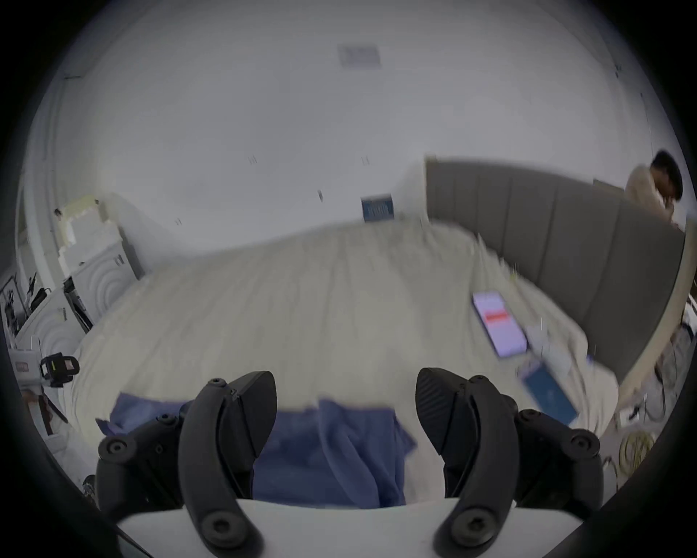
- the spot at pixel (390, 125) observed depth (centimeters): 90
- the spot at pixel (317, 336) depth estimate (centimeters): 42
- camera-to-spot at pixel (351, 225) distance (centimeters): 108
